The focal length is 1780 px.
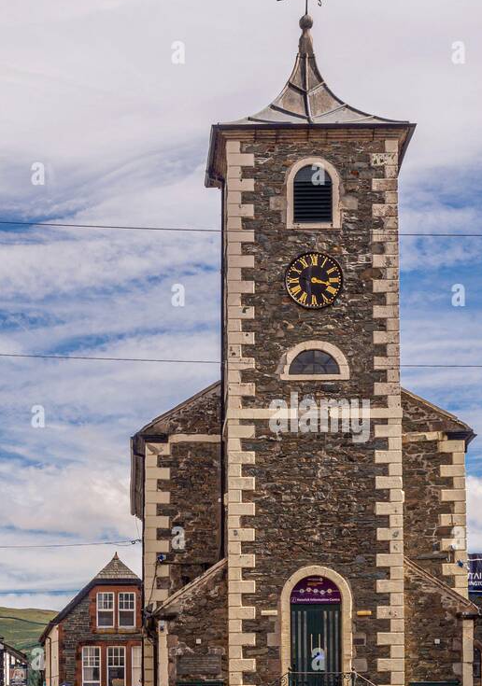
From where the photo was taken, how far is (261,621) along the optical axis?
40408 mm

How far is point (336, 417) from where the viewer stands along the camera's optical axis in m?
41.7

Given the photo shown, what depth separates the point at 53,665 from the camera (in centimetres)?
7593

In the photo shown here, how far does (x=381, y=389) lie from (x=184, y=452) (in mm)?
6742

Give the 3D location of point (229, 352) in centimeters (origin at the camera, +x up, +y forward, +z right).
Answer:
(-22, 4191, -27)

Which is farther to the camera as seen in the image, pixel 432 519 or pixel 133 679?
pixel 133 679

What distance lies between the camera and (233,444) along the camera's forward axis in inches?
1625

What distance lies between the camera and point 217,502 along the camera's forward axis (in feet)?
150

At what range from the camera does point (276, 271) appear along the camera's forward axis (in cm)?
4208

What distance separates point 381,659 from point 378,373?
6.67 m

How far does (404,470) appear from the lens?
1752 inches

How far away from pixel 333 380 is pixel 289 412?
49.9 inches

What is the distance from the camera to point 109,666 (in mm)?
72343

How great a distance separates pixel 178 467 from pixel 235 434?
16.7 ft

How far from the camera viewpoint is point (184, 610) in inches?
1598

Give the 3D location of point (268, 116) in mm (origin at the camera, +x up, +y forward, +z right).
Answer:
(5491, 43721, 677)

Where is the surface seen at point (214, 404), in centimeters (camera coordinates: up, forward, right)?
(-160, 4648, -69)

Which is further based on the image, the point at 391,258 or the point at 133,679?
the point at 133,679

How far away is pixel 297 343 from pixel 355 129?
546cm

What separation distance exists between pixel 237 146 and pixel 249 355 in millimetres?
5017
